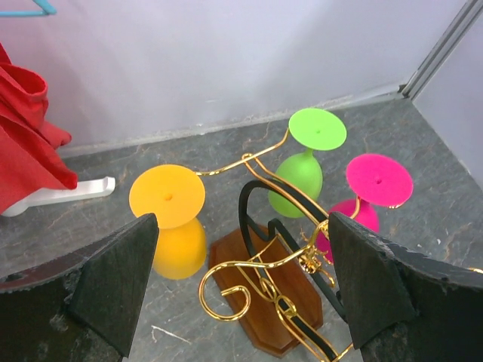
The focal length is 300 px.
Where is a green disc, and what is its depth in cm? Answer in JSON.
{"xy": [315, 127], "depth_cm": 38.7}
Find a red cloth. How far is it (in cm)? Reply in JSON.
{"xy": [32, 166], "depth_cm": 41.1}
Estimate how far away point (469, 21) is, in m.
0.654
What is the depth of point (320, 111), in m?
0.403
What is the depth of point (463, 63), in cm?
69.8
